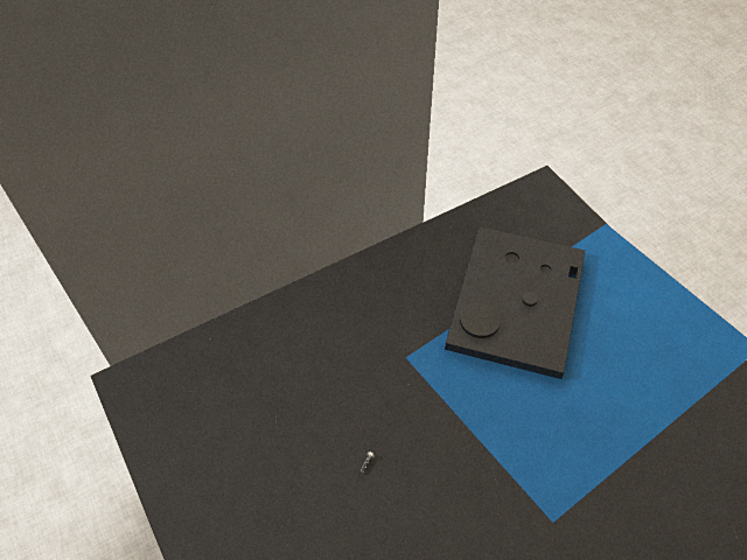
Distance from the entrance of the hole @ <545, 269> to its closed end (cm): 0.4cm
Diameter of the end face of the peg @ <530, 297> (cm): 1.9cm
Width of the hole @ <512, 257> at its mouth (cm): 1.9cm
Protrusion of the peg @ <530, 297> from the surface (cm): 0.6cm
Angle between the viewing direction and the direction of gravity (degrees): 36 degrees
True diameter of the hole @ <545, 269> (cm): 1.5cm
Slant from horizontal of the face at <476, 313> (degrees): 0 degrees
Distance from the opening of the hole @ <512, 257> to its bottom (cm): 0.4cm
